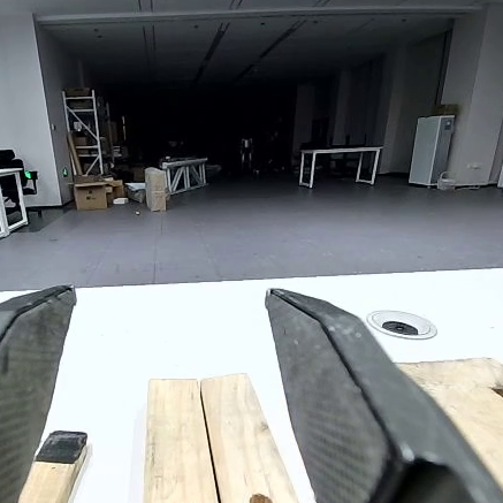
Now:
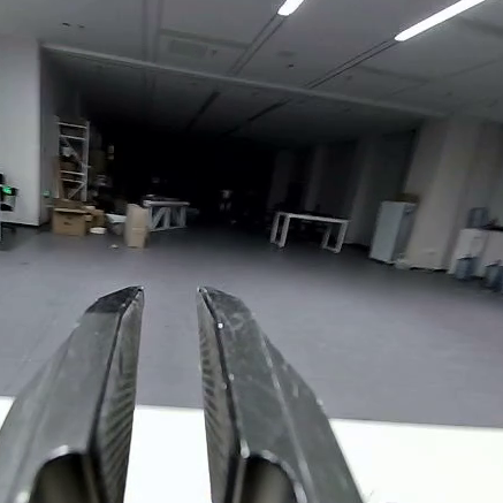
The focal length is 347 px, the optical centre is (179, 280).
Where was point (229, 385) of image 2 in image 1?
on the gripper
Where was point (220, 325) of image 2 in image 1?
moved
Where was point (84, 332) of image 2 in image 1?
on the gripper
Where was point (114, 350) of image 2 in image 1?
on the gripper
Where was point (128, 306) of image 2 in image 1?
on the gripper
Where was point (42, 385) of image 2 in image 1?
on the gripper
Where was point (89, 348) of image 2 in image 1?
on the gripper
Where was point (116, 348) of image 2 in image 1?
on the gripper
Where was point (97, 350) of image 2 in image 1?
on the gripper
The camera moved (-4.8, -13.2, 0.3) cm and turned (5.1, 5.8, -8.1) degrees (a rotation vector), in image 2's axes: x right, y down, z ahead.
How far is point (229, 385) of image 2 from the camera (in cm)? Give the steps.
In image 1: it moves with the camera, so can't triangulate
Estimated depth ~ 6.0 cm
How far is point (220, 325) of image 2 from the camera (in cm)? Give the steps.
In image 1: it moved, so can't triangulate
Estimated depth ~ 7.1 cm
